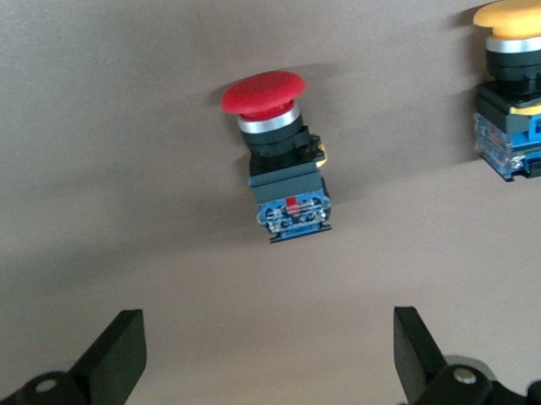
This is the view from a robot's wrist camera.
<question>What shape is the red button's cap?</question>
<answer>Round, like a mushroom</answer>
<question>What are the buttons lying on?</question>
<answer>They are lying on a plain, greyish-beige surface.</answer>
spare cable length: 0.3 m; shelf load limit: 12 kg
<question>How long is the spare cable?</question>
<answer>The spare cable is 0.3 m long.</answer>
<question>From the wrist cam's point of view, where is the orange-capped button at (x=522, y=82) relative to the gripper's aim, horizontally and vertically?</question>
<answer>Right: 4.3 inches / up: 3.6 inches.</answer>
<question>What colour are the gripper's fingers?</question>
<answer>Black</answer>
